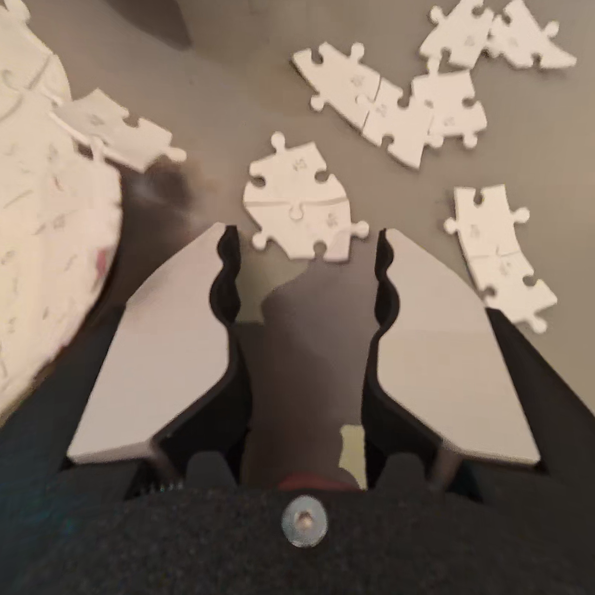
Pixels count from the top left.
camera-to-pixel (231,136) distance:
5.7 inches
depth of pixel (394,424):
2.8 inches
pixel (67,384) camera distance:
2.9 inches
distant one of pixel (13,229), pixel (499,196):
Pixel (499,196)
farther object (pixel (223,285) | pixel (145,489)):
Pixel (223,285)
real distance pixel (67,384) to pixel (394,424):
2.4 inches
